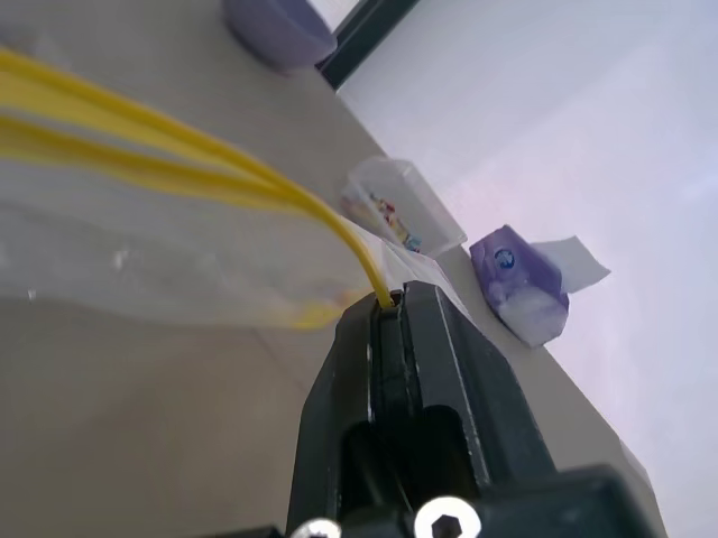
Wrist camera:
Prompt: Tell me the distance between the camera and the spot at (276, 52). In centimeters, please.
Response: Close to 42.1cm.

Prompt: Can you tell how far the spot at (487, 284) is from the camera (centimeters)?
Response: Approximately 54.6cm.

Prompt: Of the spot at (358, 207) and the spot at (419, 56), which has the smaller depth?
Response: The spot at (358, 207), I think.

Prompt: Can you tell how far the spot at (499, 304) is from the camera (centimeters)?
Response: 53.1cm or so.

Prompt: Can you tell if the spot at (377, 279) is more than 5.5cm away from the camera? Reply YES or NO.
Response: YES

